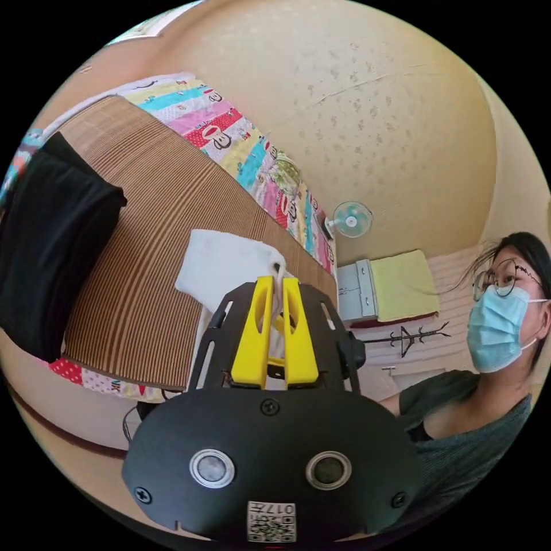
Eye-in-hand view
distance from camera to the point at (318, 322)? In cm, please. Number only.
8.5
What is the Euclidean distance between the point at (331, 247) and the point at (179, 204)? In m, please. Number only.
1.313
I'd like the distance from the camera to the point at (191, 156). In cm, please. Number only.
43.5
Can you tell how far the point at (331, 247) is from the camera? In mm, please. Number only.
1438
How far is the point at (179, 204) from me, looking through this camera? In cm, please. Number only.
39.3
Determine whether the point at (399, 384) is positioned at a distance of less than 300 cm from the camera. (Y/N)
Y
